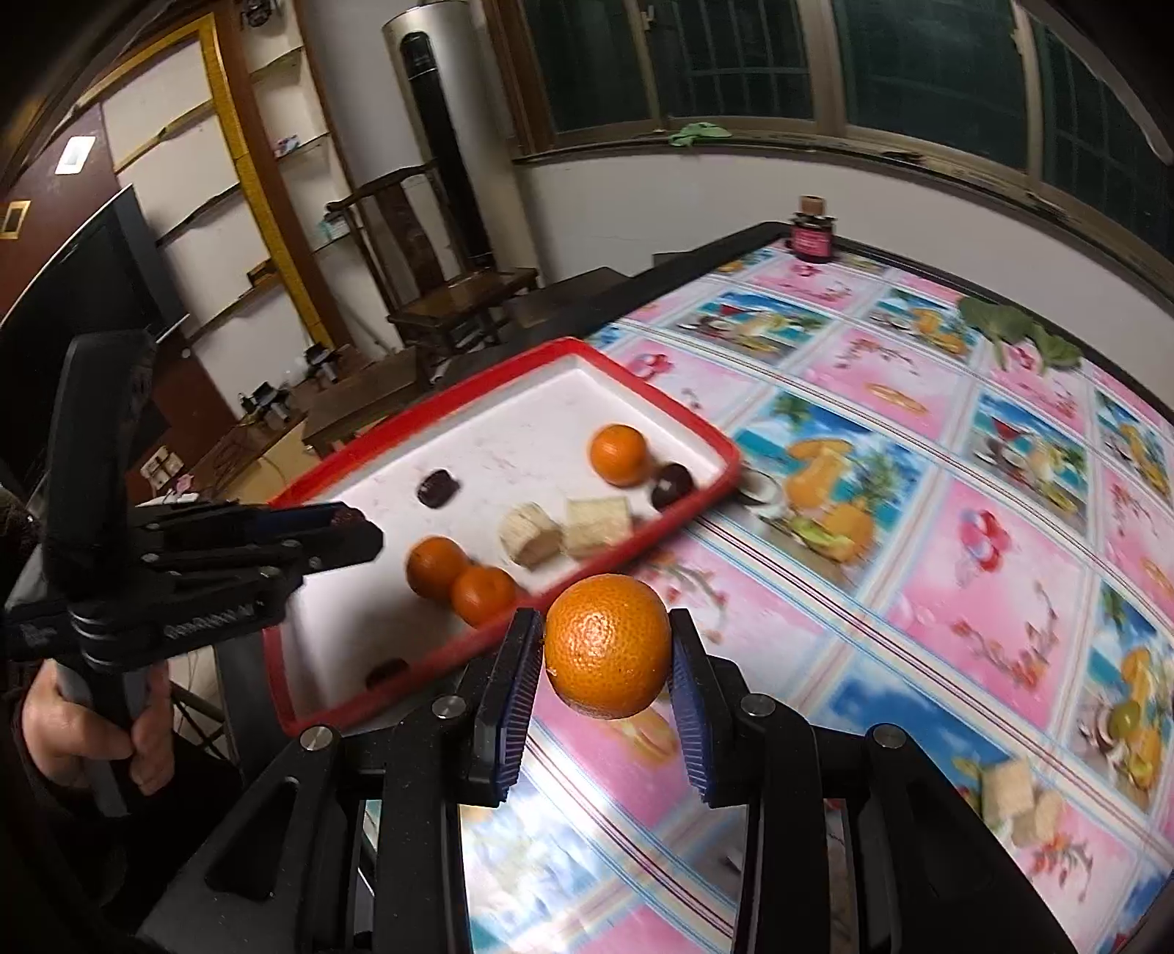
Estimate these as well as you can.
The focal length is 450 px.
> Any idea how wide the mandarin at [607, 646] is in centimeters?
About 3.1cm across.
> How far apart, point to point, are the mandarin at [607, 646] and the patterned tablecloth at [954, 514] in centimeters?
Straight line: 25.1cm.
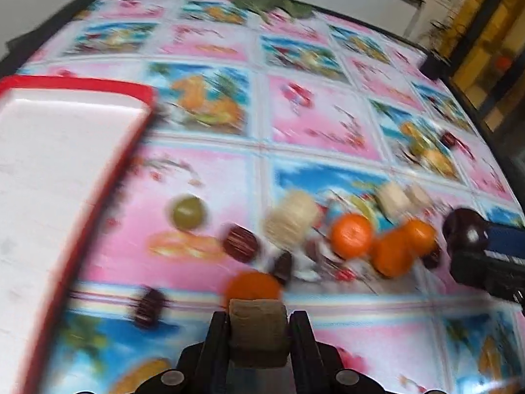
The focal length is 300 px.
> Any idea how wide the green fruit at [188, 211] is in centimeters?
About 2.7cm across.
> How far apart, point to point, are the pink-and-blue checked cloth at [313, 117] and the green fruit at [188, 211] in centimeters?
Straight line: 19.7cm.
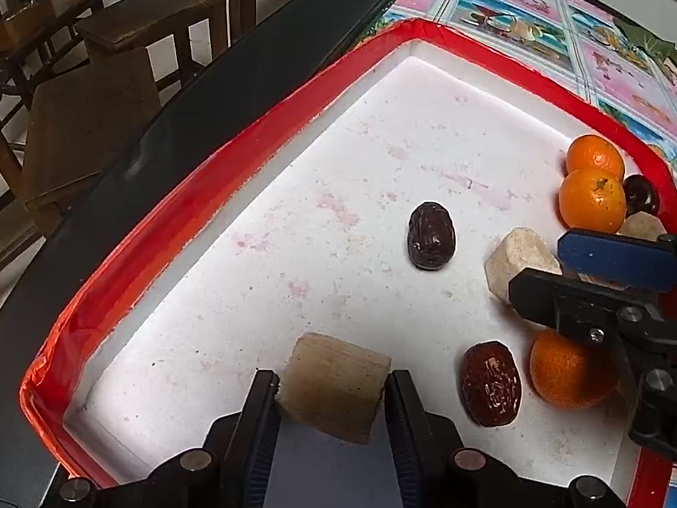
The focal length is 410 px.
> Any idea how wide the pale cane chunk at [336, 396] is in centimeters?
About 2.7cm across.
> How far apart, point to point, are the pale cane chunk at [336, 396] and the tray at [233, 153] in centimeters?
Straight line: 9.6cm.
